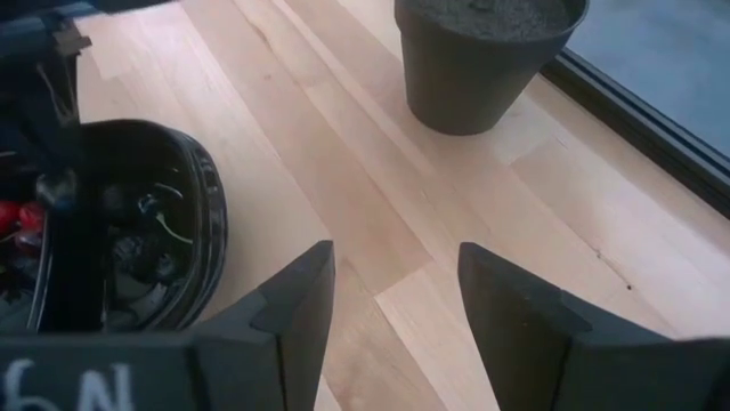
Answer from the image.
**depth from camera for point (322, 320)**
91mm

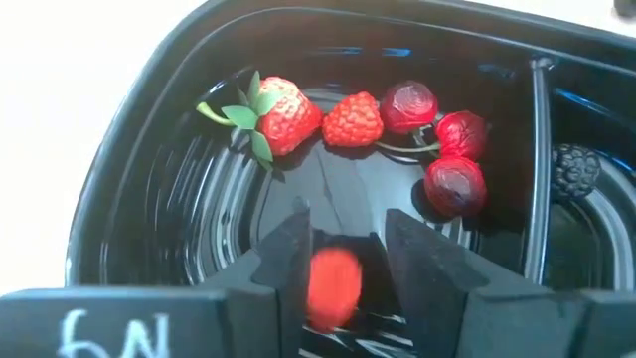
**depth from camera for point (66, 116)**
165mm

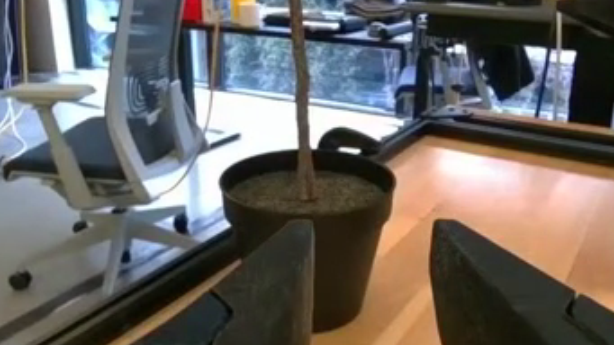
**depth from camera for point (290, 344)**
83mm

